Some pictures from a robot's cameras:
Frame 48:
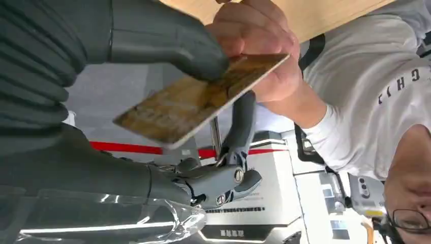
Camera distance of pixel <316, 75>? ~69.0 cm.
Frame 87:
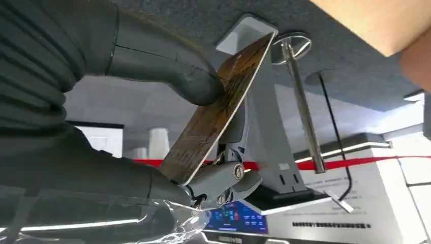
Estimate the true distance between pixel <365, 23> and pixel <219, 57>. ~131.4 cm.
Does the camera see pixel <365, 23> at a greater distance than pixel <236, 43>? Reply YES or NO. NO.
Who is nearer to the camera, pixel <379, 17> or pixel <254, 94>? Pixel <379, 17>.
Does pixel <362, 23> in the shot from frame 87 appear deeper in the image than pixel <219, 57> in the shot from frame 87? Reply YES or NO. NO.
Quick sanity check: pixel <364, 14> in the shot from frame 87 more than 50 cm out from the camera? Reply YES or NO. NO.
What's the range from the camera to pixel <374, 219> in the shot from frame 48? ~136.0 cm.
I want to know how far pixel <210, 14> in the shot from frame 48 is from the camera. ~37.8 cm.
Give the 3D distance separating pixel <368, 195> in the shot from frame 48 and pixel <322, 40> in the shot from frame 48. ~121.9 cm.
